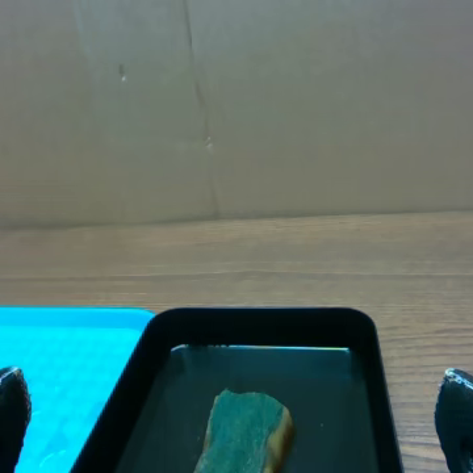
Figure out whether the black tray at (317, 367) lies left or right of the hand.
Going by the photo, right.
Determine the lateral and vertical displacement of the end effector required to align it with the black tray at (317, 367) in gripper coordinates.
Move the gripper 2.7 inches right and 6.7 inches down.
